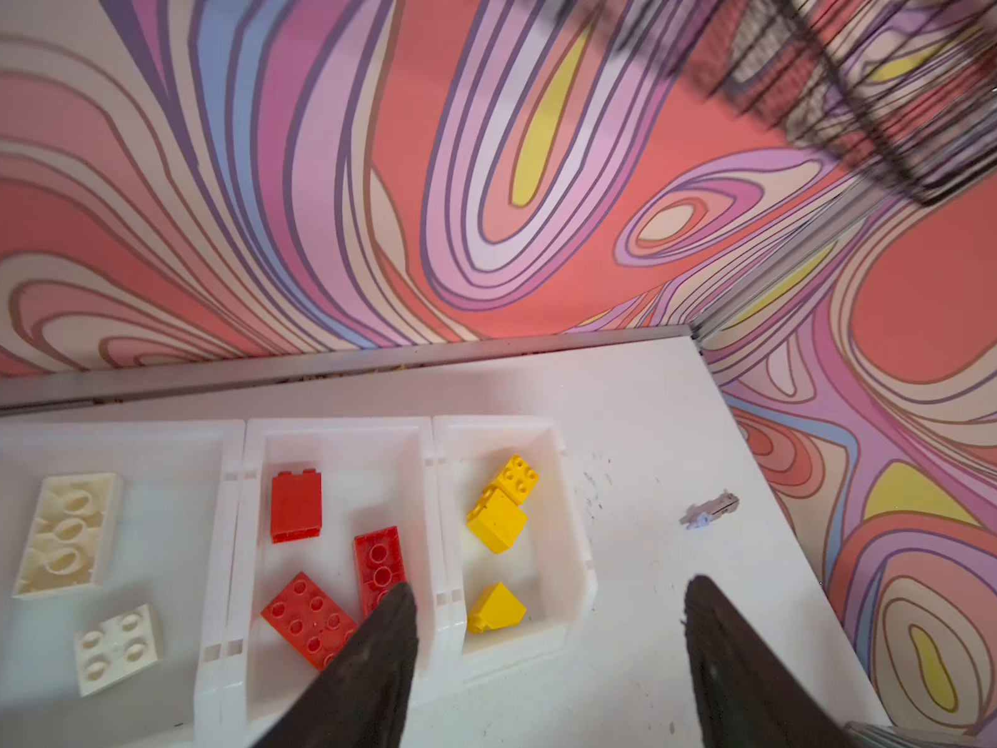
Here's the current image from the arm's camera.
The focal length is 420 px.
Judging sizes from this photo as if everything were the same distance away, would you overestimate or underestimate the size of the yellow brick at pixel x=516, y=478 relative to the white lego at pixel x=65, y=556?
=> underestimate
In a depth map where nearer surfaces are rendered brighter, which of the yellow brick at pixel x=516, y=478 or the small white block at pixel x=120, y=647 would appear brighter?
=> the small white block
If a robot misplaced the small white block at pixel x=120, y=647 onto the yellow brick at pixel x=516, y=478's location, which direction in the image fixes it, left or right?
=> left
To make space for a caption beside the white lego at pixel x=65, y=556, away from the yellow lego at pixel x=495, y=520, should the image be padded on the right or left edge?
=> left
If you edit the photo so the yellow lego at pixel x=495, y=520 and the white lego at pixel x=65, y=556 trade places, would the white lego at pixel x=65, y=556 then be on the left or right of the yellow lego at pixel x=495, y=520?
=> right
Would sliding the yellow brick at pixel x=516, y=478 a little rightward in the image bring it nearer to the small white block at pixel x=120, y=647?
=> no
